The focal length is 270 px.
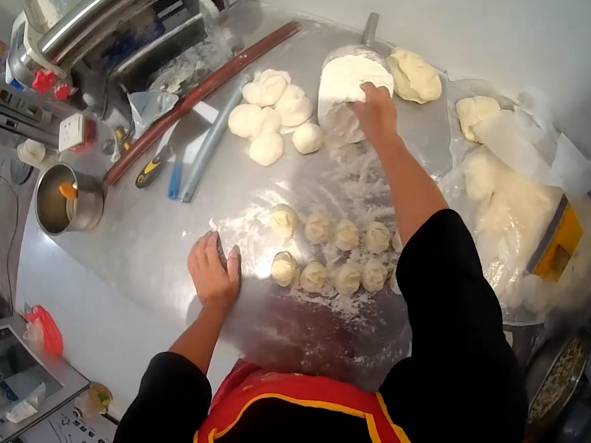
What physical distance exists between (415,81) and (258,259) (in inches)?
19.22

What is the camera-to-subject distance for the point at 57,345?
1186mm

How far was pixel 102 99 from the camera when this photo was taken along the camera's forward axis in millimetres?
389

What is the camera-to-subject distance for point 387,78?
0.468 metres

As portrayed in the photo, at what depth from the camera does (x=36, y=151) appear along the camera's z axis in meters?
0.521

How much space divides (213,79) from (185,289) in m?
0.440

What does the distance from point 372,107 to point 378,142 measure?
60 millimetres

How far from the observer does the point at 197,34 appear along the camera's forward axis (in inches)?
20.81

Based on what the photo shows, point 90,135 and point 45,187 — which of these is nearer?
point 45,187

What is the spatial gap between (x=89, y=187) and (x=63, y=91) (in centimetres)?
26.6

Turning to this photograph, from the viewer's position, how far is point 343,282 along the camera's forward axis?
0.480 m

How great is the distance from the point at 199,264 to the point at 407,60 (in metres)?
0.592

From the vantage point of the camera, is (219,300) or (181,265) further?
(181,265)

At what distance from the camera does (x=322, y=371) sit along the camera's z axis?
20.08 inches

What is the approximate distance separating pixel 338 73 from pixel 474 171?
1.161 feet

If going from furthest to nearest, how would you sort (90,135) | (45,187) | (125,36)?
(90,135)
(45,187)
(125,36)

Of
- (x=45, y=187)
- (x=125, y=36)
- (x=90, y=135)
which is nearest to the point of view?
(x=125, y=36)

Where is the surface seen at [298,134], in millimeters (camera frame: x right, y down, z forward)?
(8, -166, 500)

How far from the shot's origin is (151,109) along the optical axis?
50.0cm

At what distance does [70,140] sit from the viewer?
44.8 centimetres

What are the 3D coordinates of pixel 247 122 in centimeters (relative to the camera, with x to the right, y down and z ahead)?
(-8.8, -18.4, 47.6)

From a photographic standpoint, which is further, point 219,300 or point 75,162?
point 75,162

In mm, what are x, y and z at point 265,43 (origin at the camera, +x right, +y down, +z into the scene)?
(-58, -389, 500)
